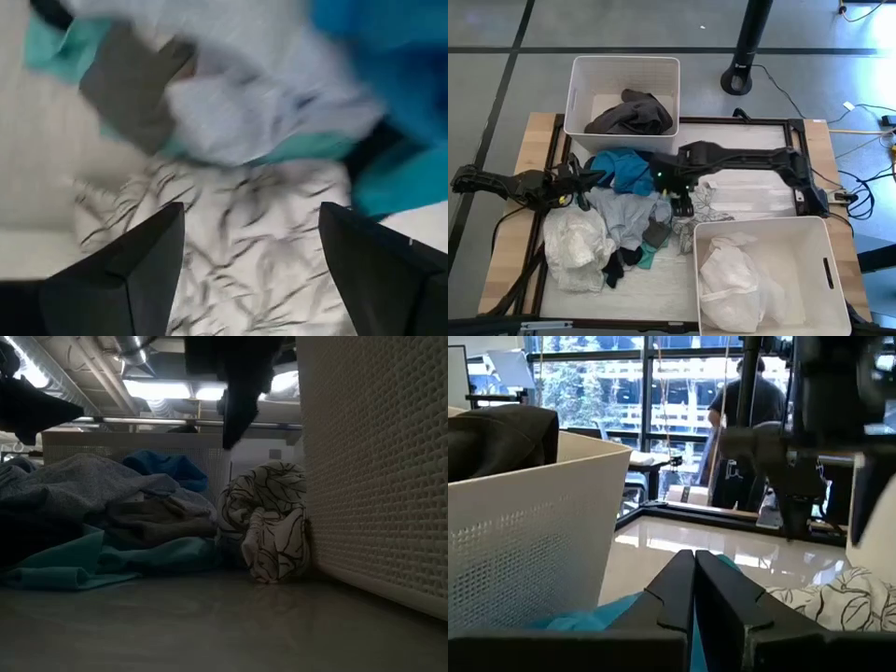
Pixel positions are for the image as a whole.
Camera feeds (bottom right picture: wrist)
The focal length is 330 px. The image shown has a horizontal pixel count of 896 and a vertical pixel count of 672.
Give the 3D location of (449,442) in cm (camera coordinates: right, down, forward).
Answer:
(-15.6, -4.3, 22.5)

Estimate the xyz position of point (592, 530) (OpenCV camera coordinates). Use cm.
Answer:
(-7.3, 2.4, 30.3)

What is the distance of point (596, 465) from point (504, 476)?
3.70 inches

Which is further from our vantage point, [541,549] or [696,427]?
[696,427]

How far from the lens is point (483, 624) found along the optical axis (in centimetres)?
20.8

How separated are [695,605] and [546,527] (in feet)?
0.579

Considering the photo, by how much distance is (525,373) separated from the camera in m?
3.065

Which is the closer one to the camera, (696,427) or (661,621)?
(661,621)

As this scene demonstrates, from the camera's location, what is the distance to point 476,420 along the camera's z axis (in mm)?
240

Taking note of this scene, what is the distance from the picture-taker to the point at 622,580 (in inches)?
20.18

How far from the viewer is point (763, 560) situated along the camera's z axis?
62.3 cm

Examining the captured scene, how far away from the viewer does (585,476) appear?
0.266 meters

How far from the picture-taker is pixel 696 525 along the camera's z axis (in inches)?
33.00

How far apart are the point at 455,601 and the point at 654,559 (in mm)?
438

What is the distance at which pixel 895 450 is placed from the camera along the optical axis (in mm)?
254

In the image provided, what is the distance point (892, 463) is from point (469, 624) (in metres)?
0.315

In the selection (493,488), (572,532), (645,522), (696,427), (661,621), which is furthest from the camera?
(696,427)
